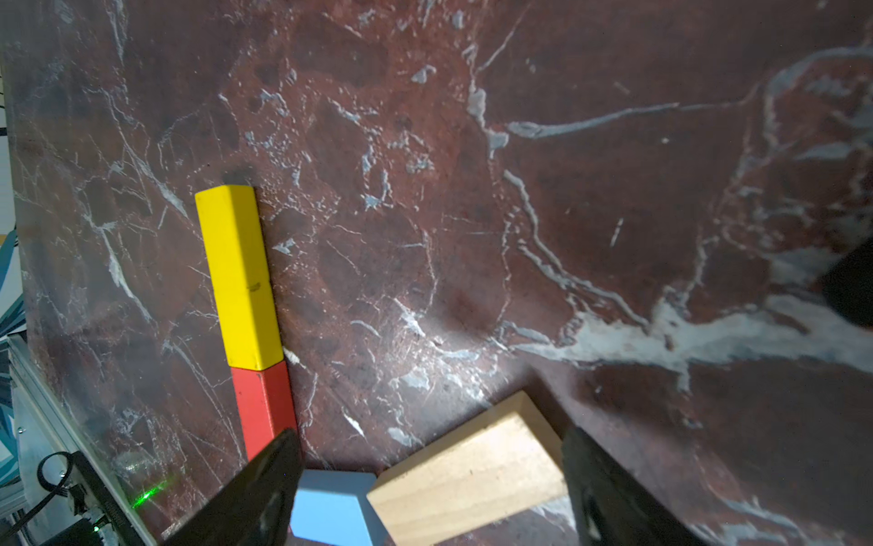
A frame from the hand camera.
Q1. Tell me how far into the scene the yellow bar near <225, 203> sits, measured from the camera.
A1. The camera is 15.3 cm from the yellow bar near <225, 203>.

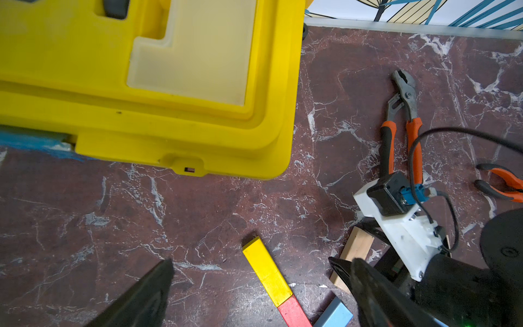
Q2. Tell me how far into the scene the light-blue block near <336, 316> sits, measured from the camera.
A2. The camera is 27.1 cm from the light-blue block near <336, 316>.

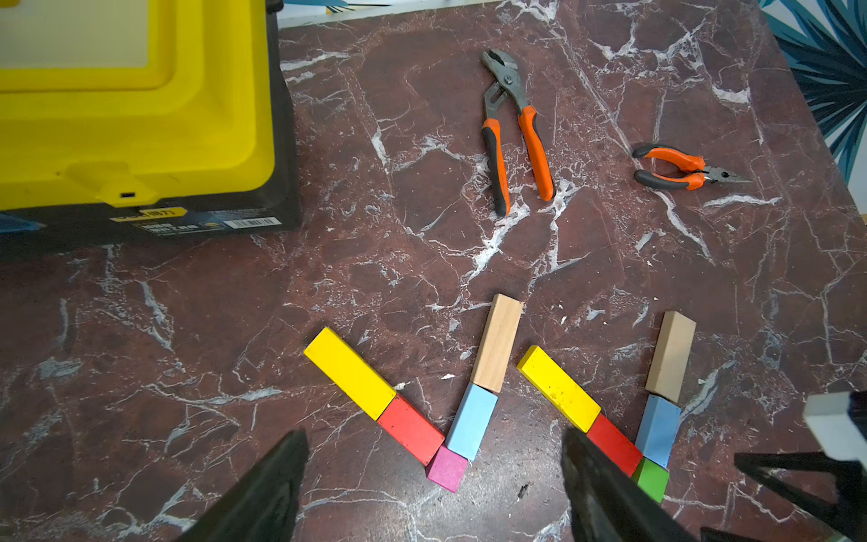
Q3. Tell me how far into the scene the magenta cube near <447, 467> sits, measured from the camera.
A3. The camera is 28.3 cm from the magenta cube near <447, 467>.

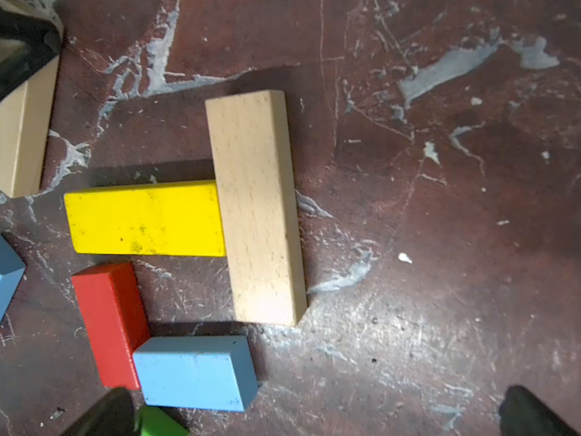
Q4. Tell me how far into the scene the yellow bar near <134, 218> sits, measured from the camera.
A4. The camera is 17.4 cm from the yellow bar near <134, 218>.

